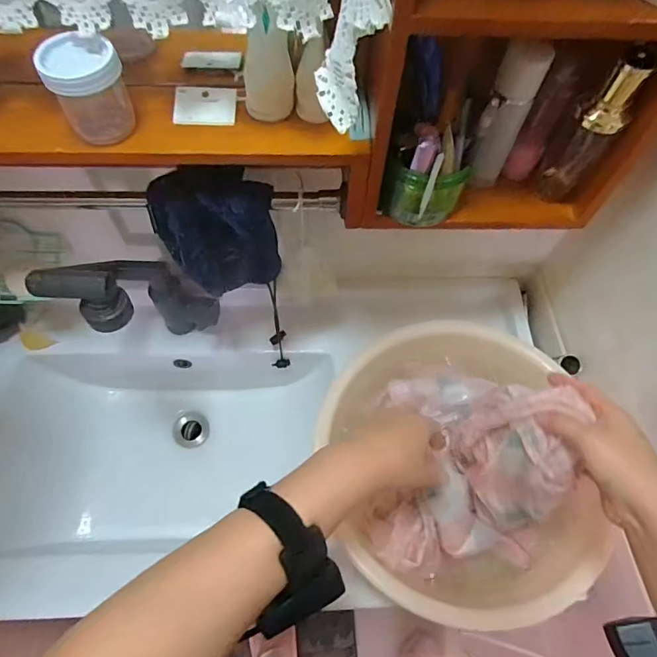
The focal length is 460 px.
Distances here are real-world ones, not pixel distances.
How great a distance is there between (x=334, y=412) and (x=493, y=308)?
0.376 meters

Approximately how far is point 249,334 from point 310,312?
4.08 inches

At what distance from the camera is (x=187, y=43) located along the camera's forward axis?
18.15 inches

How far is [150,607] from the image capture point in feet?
0.899

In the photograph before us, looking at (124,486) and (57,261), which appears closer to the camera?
(57,261)

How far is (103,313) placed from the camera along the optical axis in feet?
1.513

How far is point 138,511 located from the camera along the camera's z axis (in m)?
0.776

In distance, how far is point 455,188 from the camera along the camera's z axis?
0.467 metres

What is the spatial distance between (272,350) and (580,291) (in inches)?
18.00

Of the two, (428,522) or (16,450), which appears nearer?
(428,522)

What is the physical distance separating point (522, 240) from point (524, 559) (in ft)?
1.608

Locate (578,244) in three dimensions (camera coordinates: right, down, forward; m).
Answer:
(0.338, -0.113, 0.628)

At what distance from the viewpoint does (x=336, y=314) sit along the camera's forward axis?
2.443ft

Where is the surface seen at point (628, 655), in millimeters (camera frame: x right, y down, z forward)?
(198, 216, 307)

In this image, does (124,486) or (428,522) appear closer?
(428,522)

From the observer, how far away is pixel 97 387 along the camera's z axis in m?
0.768

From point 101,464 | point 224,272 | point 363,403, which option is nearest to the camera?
point 224,272

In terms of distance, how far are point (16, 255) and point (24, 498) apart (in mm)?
350

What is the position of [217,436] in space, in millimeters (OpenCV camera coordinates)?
(-199, 193, 832)

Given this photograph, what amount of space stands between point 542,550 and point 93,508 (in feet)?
2.131

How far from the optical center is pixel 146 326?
28.56 inches

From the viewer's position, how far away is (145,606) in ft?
0.900

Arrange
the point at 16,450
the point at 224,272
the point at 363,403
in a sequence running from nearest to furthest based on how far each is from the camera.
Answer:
the point at 224,272 < the point at 363,403 < the point at 16,450
